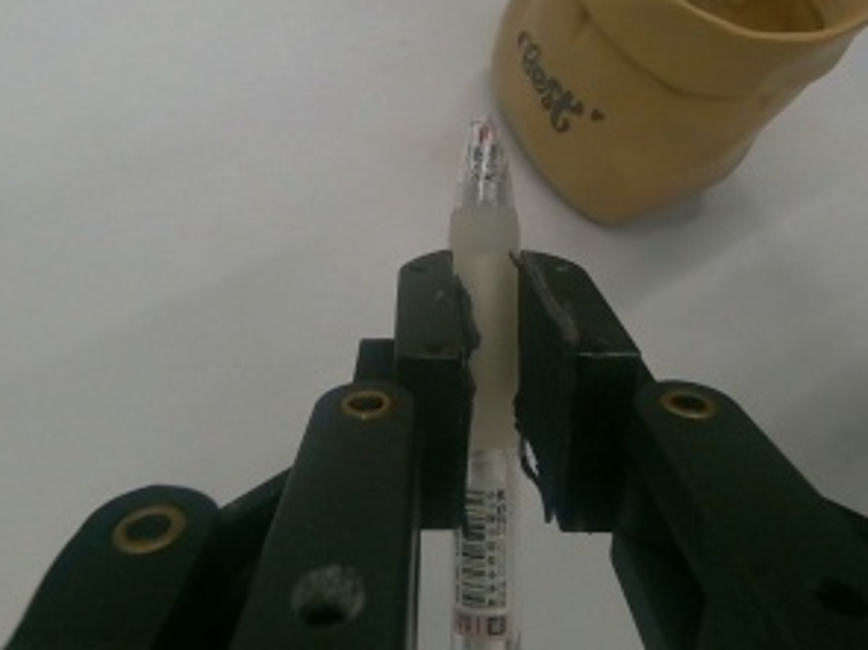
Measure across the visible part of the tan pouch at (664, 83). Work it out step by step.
Actual span ≈ 8.9 cm
Endpoints: (492, 83), (810, 83)
Span in the image = 810 - 492 = 318 px
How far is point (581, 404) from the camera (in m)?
0.078
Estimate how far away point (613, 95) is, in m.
0.160
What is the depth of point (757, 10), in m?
0.182
